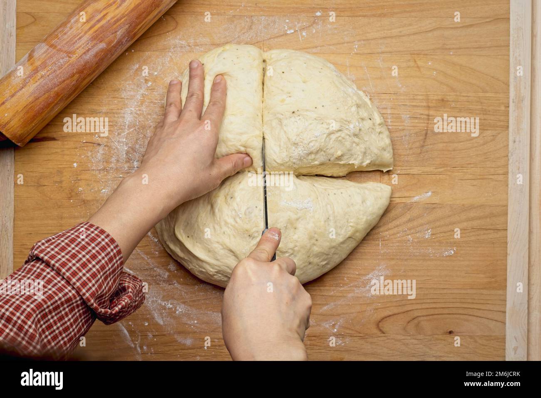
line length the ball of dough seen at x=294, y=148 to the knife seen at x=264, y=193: 3 in
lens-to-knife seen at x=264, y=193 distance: 32 in
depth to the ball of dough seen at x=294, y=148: 32 in
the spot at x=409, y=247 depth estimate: 35 in
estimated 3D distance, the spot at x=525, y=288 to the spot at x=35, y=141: 32 in
